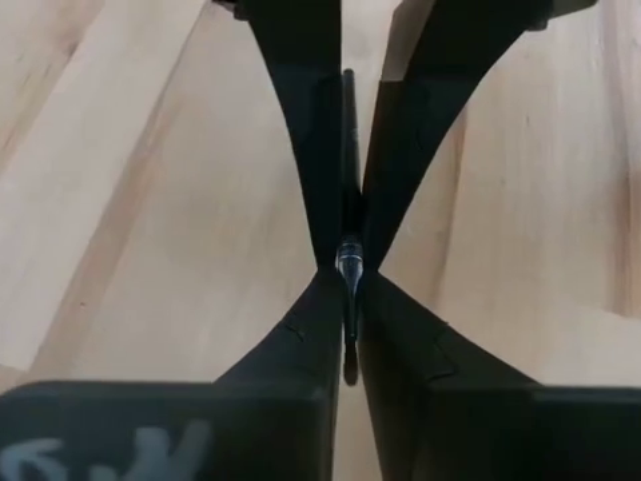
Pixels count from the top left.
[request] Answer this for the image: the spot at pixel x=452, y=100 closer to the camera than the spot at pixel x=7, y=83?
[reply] yes
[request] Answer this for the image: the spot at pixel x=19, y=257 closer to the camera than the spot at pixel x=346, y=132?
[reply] no
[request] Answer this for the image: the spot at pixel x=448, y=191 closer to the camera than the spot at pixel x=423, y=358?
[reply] no
